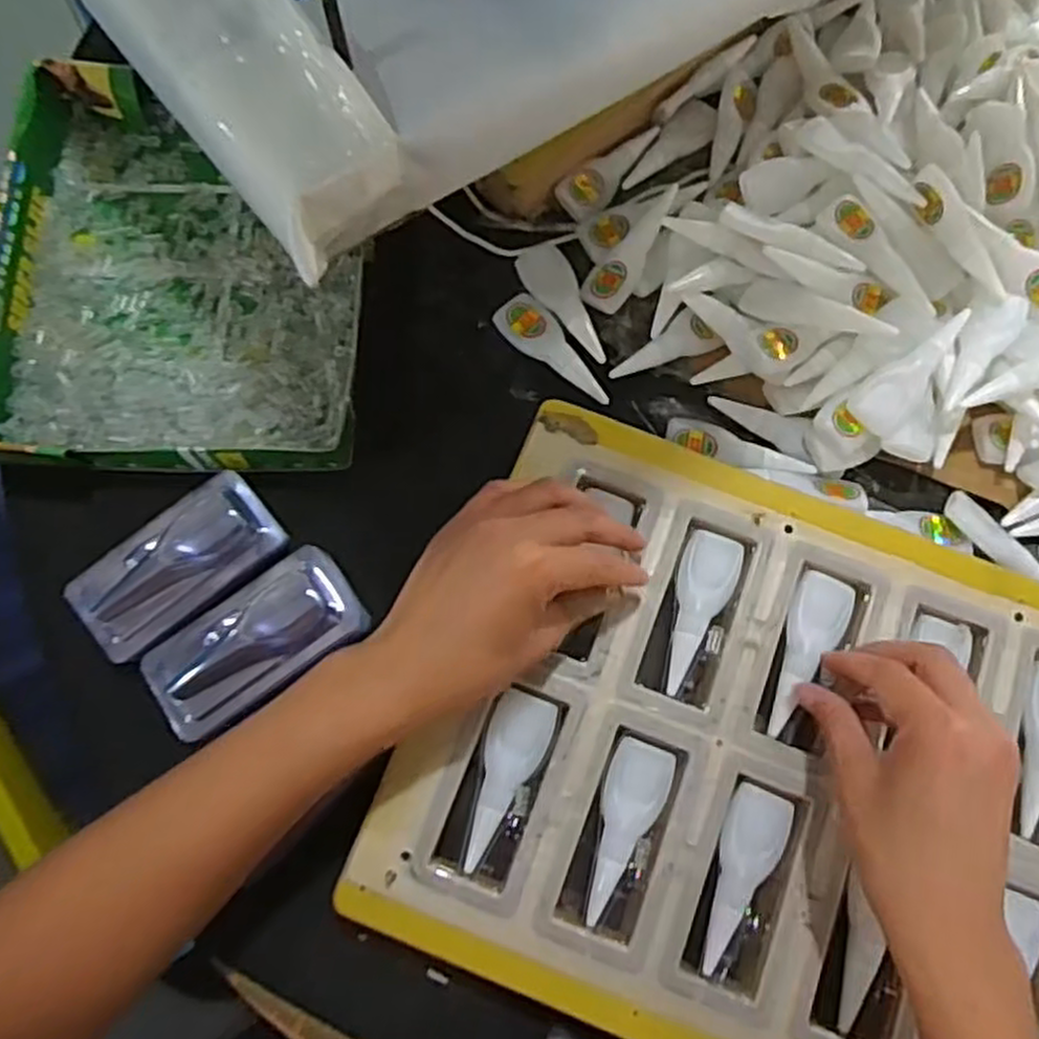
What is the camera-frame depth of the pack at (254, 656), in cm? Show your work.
Edge pixels: (159, 707), (347, 580)
Physical size across the view ≈ 11.7 cm
Apparent size = √((347 − 159)² + (707 − 580)²) = 227 px
Focal length ≈ 800 px
Distance from the camera = focal length × physical size ÷ apparent size = 800 × 11.7 ÷ 227 = 41.2 cm
